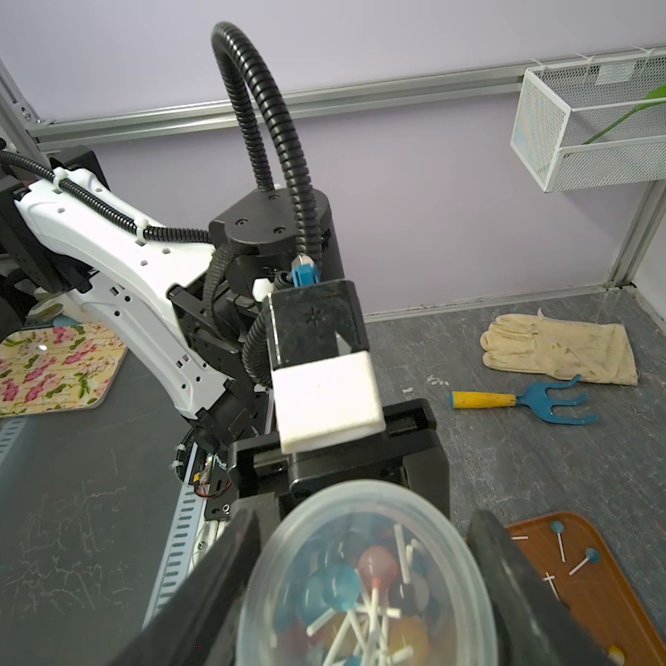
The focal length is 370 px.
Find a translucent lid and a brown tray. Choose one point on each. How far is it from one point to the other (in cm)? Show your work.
Translucent lid: at (350, 544), depth ≈ 8.4 cm
Brown tray: at (598, 595), depth ≈ 43.1 cm
Offset in the image plane ≈ 37.2 cm
Depth offset = 43.1 - 8.4 = 34.7 cm
Distance = √(offset in the image plane² + depth offset²) = √(37.2² + 34.7²) = 50.9 cm
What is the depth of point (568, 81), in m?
0.538
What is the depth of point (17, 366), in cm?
76.8
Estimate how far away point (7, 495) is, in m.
0.591
